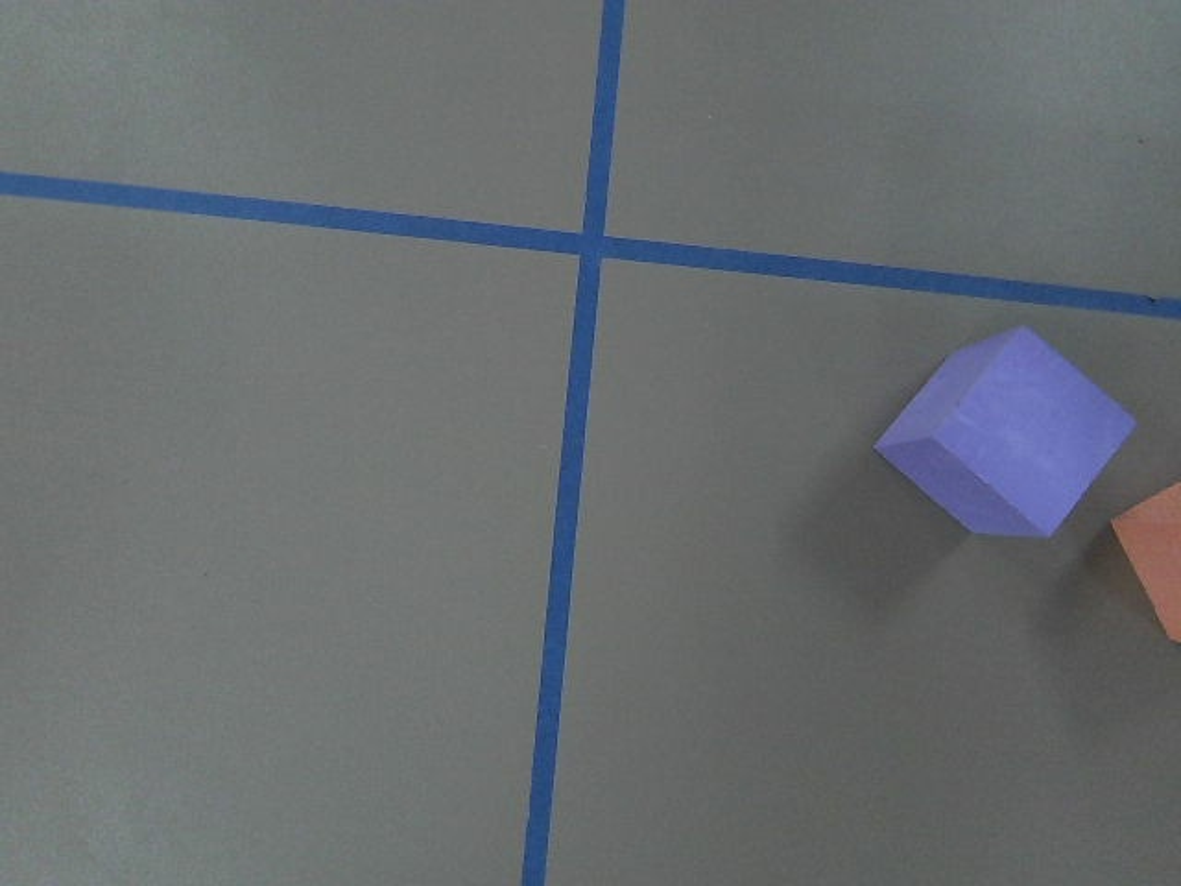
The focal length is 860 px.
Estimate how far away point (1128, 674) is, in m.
0.39
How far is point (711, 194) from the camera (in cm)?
39.2
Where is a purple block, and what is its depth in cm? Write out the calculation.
Location: (1010, 432)
Opposite edges: (947, 508), (1070, 363)
Size in the image = √((1070 − 947)² + (508 − 363)²) = 190 px
True size ≈ 7.8 cm
Depth = focal length × true size / size in the image = 860 × 7.8 / 190 = 35.3 cm
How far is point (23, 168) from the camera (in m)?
0.37
